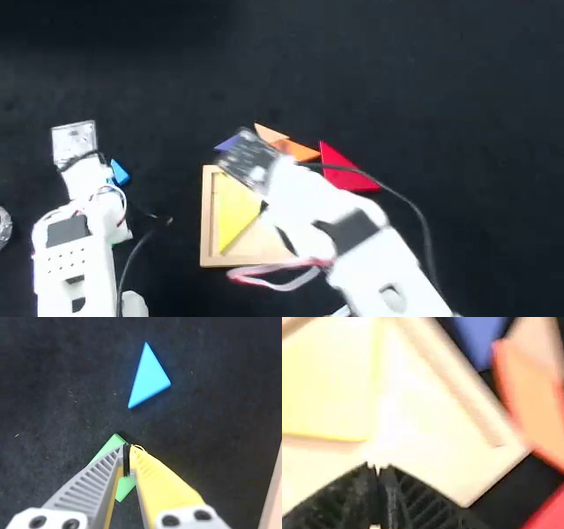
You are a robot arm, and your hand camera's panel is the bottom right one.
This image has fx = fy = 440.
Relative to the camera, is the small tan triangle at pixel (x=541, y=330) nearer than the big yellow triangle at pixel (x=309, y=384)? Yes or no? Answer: No
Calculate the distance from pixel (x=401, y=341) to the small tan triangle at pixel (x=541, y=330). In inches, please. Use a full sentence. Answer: The small tan triangle at pixel (x=541, y=330) lies at a distance from pixel (x=401, y=341) of about 2.8 in.
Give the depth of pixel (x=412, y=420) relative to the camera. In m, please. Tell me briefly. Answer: Pixel (x=412, y=420) has a depth from the camera of 0.201 m.
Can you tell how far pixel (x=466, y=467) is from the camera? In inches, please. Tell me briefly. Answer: The camera sees pixel (x=466, y=467) at a depth of 8.1 in.
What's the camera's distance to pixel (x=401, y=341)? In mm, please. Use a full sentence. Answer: From where the picture was taken, pixel (x=401, y=341) is about 201 mm away.
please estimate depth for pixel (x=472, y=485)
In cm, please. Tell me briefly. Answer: The depth of pixel (x=472, y=485) is 20.4 cm.
